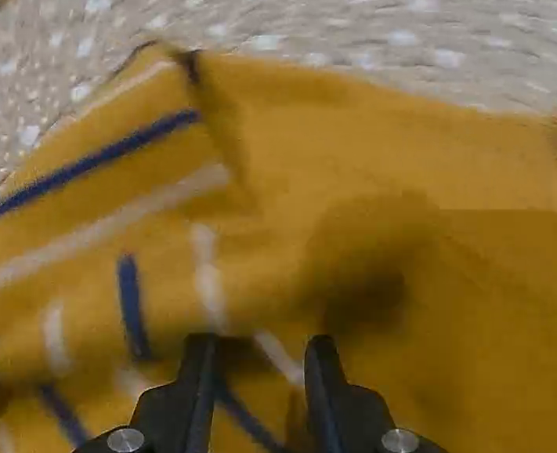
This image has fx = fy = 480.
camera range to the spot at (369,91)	182 mm
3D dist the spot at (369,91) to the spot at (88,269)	123 mm
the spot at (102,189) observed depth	141 mm
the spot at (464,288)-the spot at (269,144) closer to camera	the spot at (464,288)
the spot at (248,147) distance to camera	164 mm
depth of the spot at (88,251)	133 mm
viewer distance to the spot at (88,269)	131 mm
